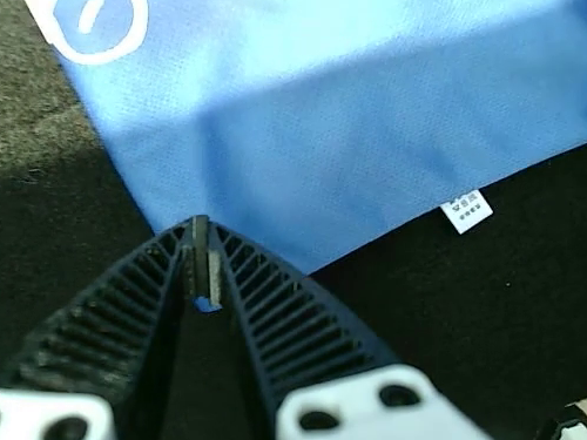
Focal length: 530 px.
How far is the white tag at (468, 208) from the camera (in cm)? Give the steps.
Physical span ≈ 1.5 cm
Opposite edges: (450, 221), (484, 198)
Apparent span = √((484 − 450)² + (221 − 198)²) = 41 px
Distance from the camera = focal length × physical span / apparent span = 530 × 1.5 / 41 = 19.4 cm
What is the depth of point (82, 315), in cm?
9.5
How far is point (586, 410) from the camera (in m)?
0.230
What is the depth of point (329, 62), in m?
0.172
